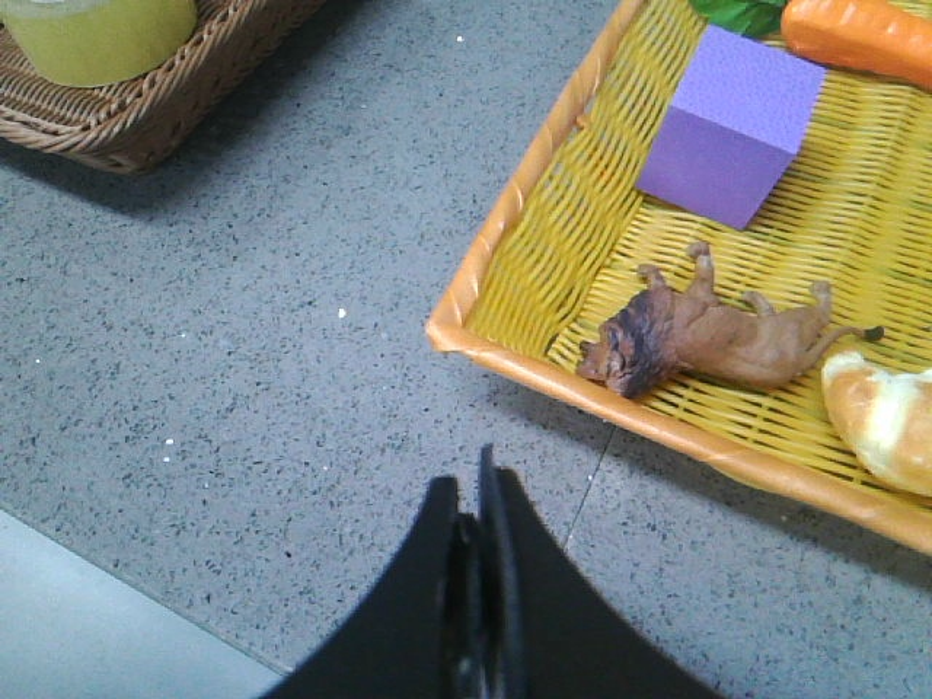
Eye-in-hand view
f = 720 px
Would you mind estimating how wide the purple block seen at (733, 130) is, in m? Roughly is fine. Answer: ~0.06 m
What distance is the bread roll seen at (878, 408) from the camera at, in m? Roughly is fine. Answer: ~0.27 m
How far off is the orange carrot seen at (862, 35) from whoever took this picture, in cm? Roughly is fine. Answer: ~39 cm
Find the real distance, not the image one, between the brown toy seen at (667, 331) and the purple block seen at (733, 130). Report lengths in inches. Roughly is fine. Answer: ~4 in
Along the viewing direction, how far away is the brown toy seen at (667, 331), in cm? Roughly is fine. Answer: ~30 cm
